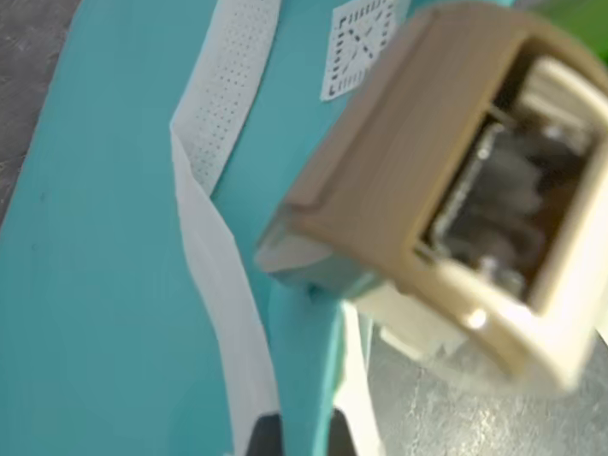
Prompt: How far off is point <39, 24> from whoever took this picture?
Response: 34.2 cm

Prompt: distance camera point <534, 437>
Response: 38.3 cm

Prompt: Could you estimate how far point <329, 431> is from the camera?
Response: 8.4 cm

Prompt: Between point <15, 132> and point <288, 427>, what's closest to the camera?
Response: point <288, 427>

